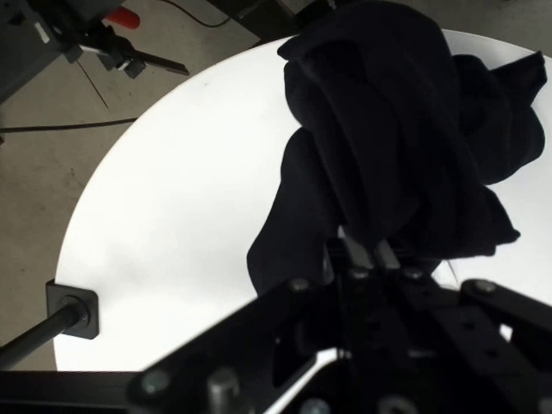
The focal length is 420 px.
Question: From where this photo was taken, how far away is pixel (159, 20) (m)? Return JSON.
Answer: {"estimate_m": 1.290}

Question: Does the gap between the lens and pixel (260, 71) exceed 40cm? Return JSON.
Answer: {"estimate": true}

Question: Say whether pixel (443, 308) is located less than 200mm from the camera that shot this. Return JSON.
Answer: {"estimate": true}

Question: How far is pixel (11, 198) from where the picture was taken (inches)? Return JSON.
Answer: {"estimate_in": 61.9}

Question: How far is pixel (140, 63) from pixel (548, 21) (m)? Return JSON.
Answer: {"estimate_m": 1.069}

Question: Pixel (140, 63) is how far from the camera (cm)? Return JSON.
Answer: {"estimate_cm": 45.5}

